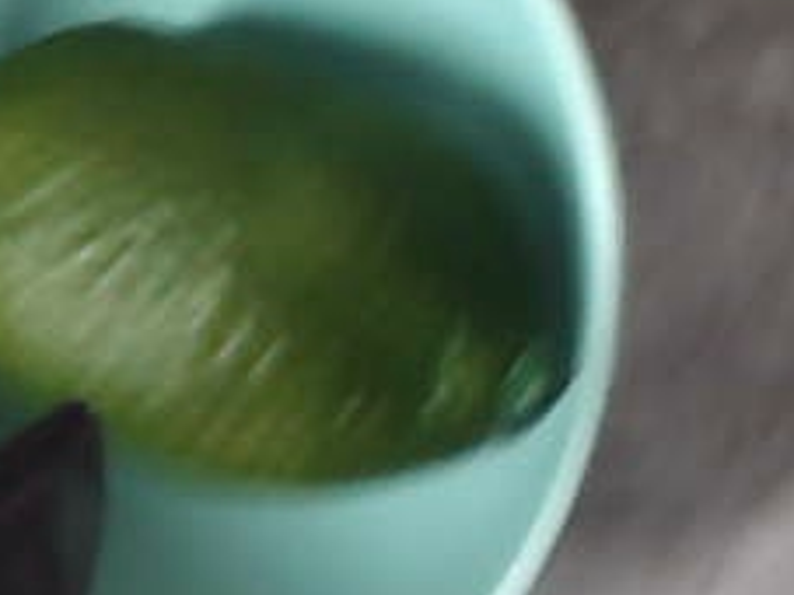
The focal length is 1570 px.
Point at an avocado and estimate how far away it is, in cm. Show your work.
Pixel: (225, 250)
Edge pixels: (156, 461), (322, 87)
Span in the image = √((322 - 156)² + (461 - 87)²) = 409 px
Real span ≈ 4.9 cm
Depth = focal length × real span / span in the image = 1570 × 4.9 / 409 = 18.8 cm
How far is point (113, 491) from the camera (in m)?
0.223
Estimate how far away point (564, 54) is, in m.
0.166
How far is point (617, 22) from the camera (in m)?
0.221
